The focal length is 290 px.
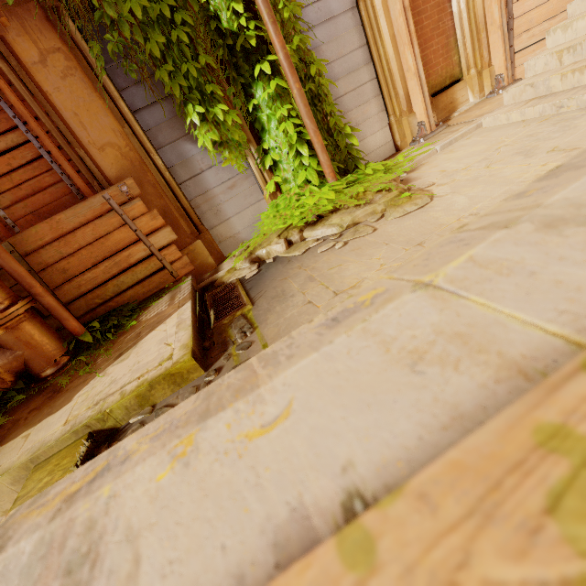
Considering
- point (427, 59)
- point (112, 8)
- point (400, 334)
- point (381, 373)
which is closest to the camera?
point (381, 373)

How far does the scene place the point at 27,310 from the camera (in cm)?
356

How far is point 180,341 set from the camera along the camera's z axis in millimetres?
2783

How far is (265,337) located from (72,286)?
135 inches

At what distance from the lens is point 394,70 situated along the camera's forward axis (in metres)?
5.33

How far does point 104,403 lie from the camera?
8.07ft

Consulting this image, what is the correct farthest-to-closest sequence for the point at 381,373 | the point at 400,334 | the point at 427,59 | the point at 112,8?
the point at 427,59, the point at 112,8, the point at 400,334, the point at 381,373

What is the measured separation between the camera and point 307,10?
4703mm

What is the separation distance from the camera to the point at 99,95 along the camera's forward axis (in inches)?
152

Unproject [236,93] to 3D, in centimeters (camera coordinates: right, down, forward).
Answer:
(-82, -289, 425)

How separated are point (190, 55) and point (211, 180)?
161 cm

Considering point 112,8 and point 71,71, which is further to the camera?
point 71,71

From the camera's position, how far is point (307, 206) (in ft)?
14.6

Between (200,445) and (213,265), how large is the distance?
16.1 ft

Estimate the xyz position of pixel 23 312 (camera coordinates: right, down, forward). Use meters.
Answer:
(-3.17, 0.23, 3.45)

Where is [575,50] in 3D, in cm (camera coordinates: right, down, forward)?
(394, -338, 409)

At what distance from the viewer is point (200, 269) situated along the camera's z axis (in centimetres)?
489

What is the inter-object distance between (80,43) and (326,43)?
3.65 m

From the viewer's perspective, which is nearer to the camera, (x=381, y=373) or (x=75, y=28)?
(x=381, y=373)

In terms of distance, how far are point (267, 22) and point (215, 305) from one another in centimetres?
367

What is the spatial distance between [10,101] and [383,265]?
4771mm

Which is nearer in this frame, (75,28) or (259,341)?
(259,341)

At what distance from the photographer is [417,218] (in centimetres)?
315
